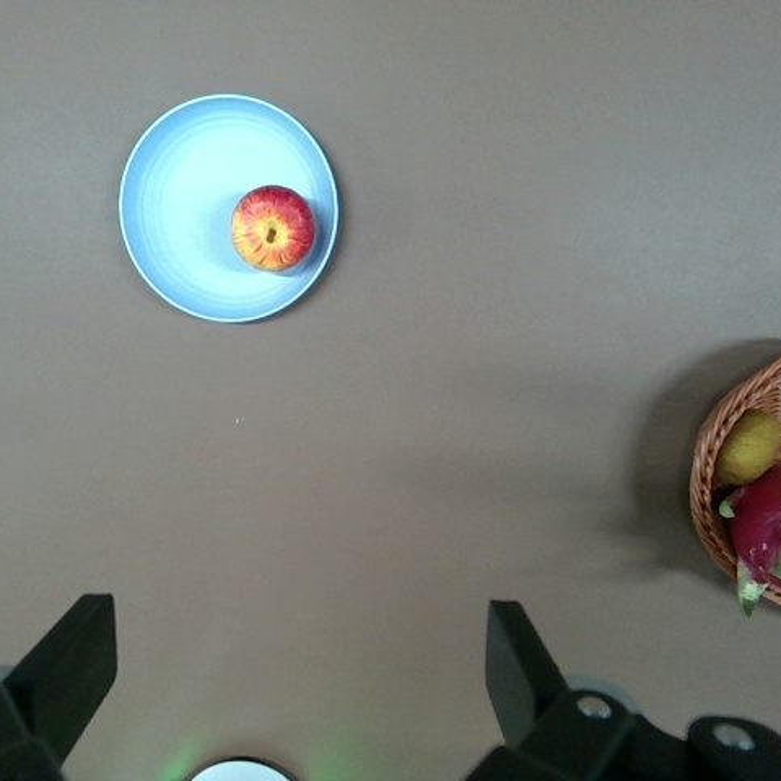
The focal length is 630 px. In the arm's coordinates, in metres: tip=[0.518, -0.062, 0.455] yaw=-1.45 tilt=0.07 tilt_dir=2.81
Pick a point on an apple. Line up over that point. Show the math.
Apple: at (274, 220)
Going straight down, the gripper lands at: (346, 390)
Offset right in the image ~ -0.056 m
Offset up in the image ~ 0.154 m
Image right, in the arm's axes = (cos(yaw), sin(yaw)) = (cos(-1.45), sin(-1.45)) = (0.121, -0.993)
Image up, in the arm's axes = (-sin(yaw), cos(yaw)) = (0.993, 0.121)
Move = offset right * image right + offset up * image up = -0.056 * (0.121, -0.993) + 0.154 * (0.993, 0.121) = (0.146, 0.074) m
Goal = tip + move = (0.518, -0.062) + (0.146, 0.074) = (0.664, 0.012) m
Distance to move = sqrt(0.146**2 + 0.074**2) = 0.164 m
Lined up to begin with (within 0.02 m)? 0.164 >= 0.02, so no
